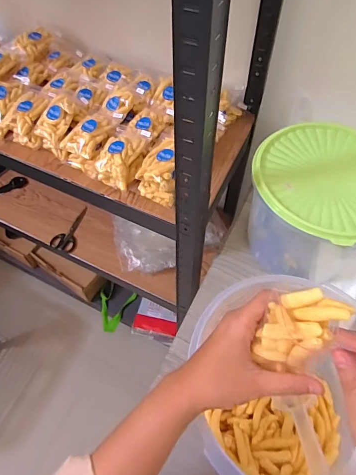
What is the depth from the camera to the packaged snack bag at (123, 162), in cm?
63.1
